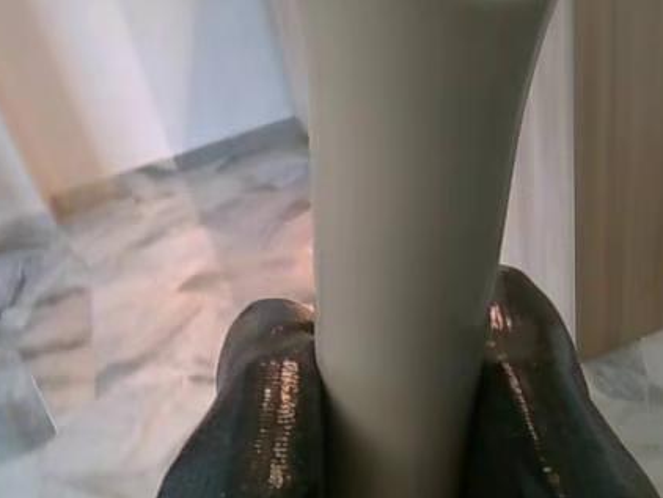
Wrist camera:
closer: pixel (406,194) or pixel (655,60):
Pixel (406,194)
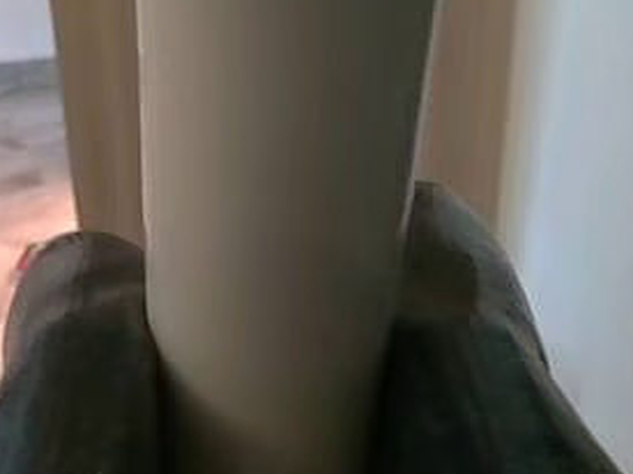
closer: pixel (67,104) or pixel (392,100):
Pixel (392,100)
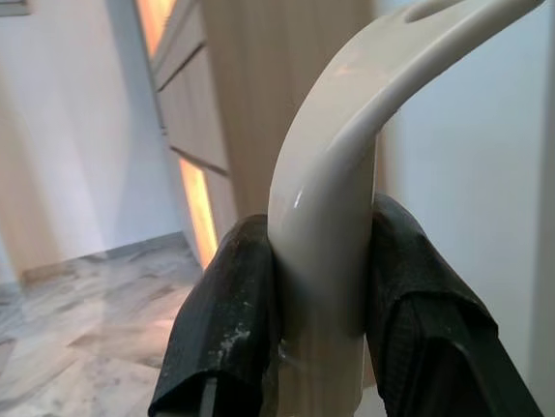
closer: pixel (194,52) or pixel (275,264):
Pixel (275,264)
